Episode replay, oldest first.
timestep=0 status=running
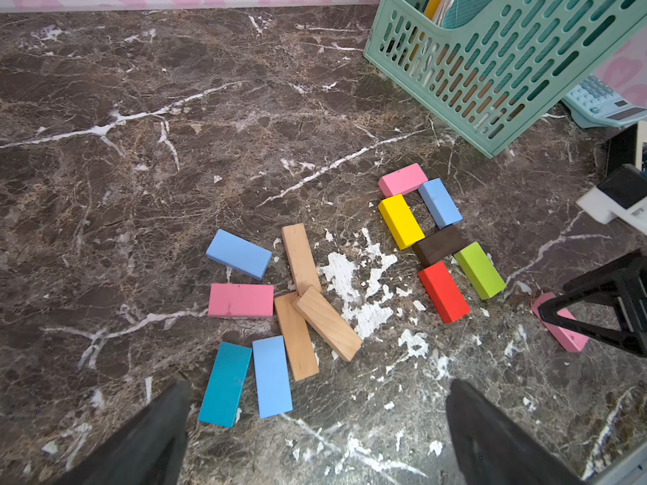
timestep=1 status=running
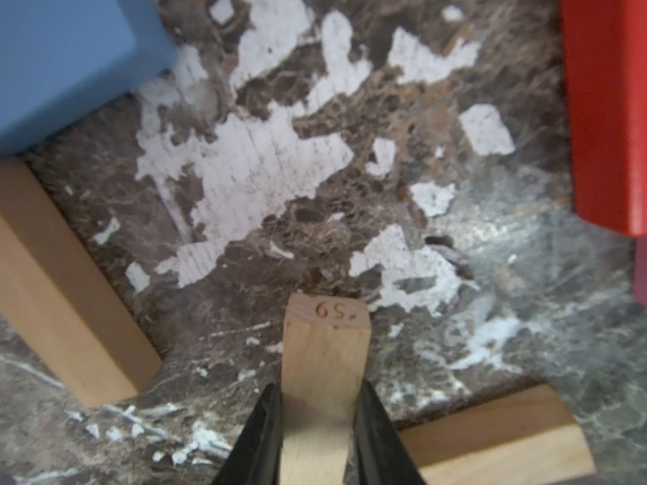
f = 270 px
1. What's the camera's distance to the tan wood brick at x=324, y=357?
About 3.1 inches
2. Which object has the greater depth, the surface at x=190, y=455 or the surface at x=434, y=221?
The surface at x=190, y=455
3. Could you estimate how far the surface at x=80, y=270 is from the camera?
About 3.3 inches
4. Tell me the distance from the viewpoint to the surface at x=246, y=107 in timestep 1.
About 2.7 inches
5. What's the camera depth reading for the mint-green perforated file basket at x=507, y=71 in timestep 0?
About 13.3 inches
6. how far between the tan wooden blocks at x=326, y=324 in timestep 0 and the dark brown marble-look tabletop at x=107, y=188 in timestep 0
About 10.7 inches
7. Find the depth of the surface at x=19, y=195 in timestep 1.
About 2.9 inches
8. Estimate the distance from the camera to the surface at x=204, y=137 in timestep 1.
About 2.8 inches
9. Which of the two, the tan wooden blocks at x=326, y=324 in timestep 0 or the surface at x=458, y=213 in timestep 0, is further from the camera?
The surface at x=458, y=213 in timestep 0
